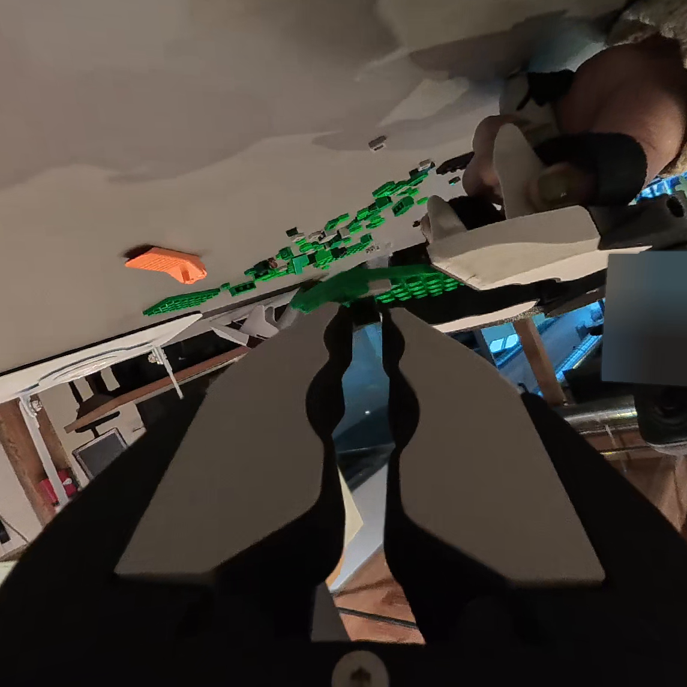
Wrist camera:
Prompt: From where this photo was taken, how far away is pixel (x=120, y=675)?
Response: Estimated at 5.1 cm.

Prompt: distance pixel (x=120, y=675) and pixel (x=236, y=188)
Response: 20.3 cm or so.

Prompt: Between pixel (x=293, y=155) and pixel (x=250, y=102), which is nearer the lens?
Response: The nearer one is pixel (x=250, y=102).

Prompt: Pixel (x=7, y=292) is how far from pixel (x=224, y=501)?
Response: That's roughly 21.4 cm.

Prompt: What's the difference between how far pixel (x=7, y=292) is and how far pixel (x=224, y=501) is from the camera?
Response: It's 15.8 cm farther away.

Prompt: Which is the far one, pixel (x=236, y=188) or pixel (x=296, y=71)?
Response: It would be pixel (x=236, y=188).

